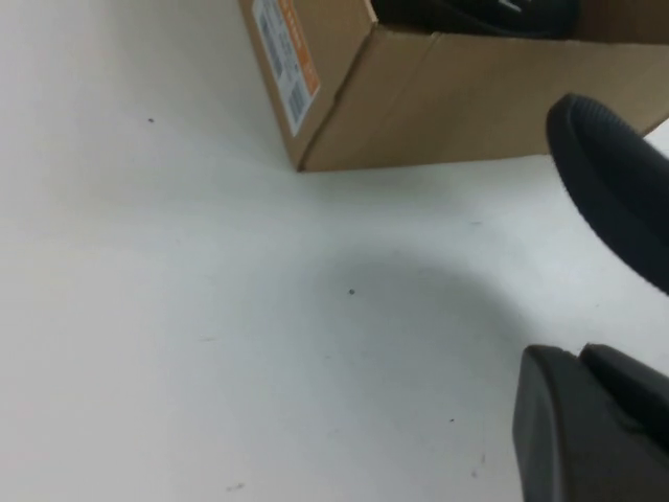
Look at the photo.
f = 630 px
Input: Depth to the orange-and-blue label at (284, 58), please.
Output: 0.400 m
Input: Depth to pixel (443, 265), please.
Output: 0.421 m
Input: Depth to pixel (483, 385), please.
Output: 0.391 m
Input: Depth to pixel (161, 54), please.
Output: 0.417 m
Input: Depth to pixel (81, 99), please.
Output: 0.381 m
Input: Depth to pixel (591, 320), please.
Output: 0.446 m
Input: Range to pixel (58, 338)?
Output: 0.316 m
